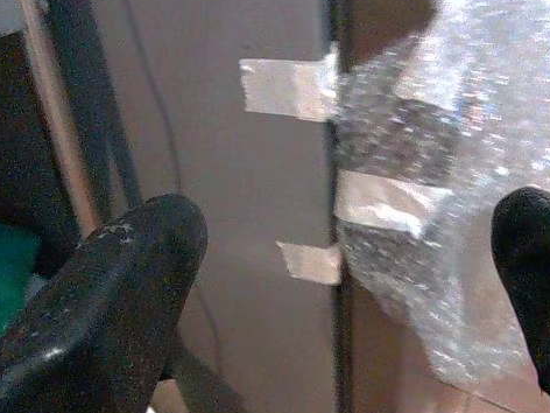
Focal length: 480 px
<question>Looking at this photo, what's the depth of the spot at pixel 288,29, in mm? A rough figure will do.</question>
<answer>273 millimetres from the camera.</answer>
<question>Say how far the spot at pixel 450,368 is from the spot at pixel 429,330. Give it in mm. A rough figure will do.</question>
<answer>My estimate is 52 millimetres.</answer>
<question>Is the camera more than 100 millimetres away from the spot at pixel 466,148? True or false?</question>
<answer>True</answer>
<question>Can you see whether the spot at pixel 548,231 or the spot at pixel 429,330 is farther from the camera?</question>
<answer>The farther one is the spot at pixel 429,330.</answer>
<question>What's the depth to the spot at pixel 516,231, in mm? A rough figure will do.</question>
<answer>It's 87 millimetres away.</answer>
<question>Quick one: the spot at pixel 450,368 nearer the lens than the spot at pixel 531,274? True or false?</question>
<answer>False</answer>
